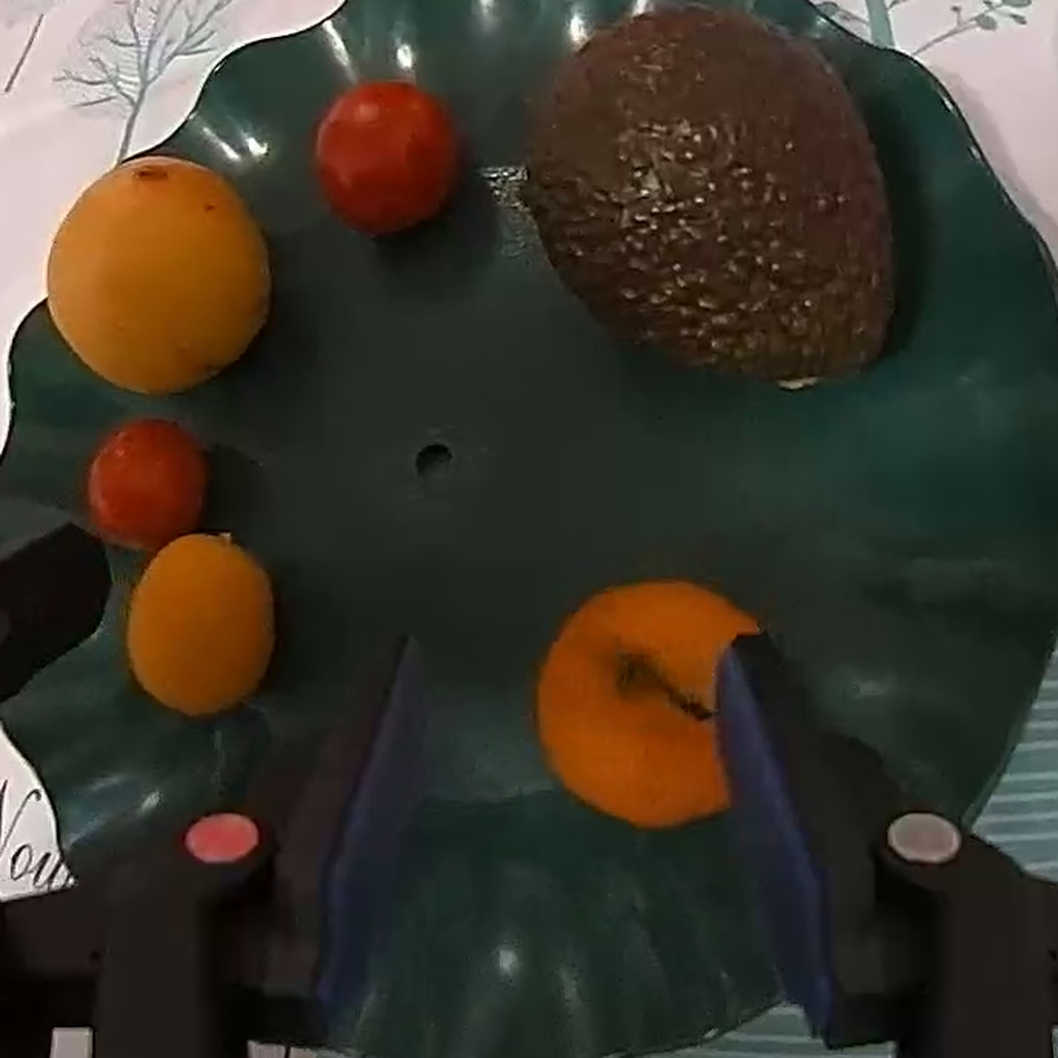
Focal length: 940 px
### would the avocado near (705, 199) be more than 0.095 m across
no

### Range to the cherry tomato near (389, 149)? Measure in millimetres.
197 mm

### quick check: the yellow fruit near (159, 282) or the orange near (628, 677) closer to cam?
the orange

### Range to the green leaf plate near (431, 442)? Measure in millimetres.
194 mm

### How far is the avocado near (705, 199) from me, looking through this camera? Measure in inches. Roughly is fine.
6 in

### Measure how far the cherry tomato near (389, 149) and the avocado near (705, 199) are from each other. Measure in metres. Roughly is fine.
0.08 m

